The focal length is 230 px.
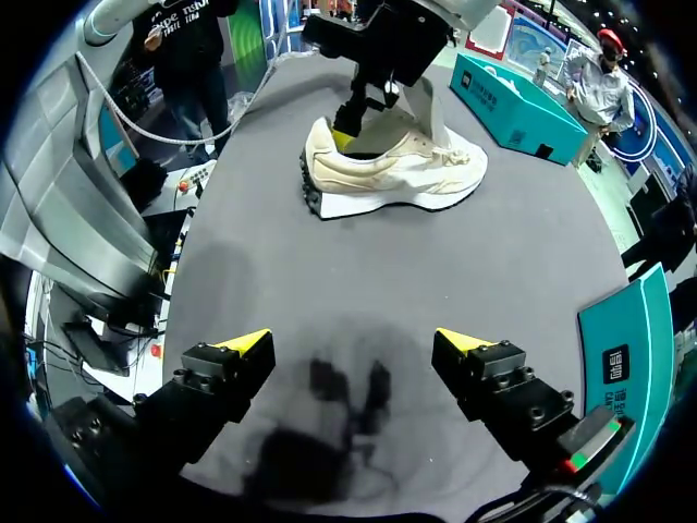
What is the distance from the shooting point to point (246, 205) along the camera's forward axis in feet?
1.018

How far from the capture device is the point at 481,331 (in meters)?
0.231

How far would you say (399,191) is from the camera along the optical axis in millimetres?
285

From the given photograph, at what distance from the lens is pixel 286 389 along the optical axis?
7.81 inches

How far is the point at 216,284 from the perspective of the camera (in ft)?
0.820

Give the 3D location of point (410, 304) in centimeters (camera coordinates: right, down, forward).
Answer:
(6.4, 6.1, 24.8)

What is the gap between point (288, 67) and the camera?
0.654m

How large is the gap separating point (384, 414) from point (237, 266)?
0.241m

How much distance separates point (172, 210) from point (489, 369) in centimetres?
83.8

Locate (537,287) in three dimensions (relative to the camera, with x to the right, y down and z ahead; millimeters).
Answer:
(273, 55, 259)

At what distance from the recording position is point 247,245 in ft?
0.912

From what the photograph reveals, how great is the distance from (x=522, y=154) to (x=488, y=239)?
13.33 inches

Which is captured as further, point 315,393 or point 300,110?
point 300,110

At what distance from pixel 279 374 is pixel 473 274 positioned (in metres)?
0.259

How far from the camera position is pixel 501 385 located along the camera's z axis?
0.181 feet

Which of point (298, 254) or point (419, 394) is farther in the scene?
point (298, 254)

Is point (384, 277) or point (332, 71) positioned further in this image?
point (332, 71)

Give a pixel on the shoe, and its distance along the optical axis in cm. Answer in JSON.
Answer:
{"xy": [392, 174], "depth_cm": 25.1}
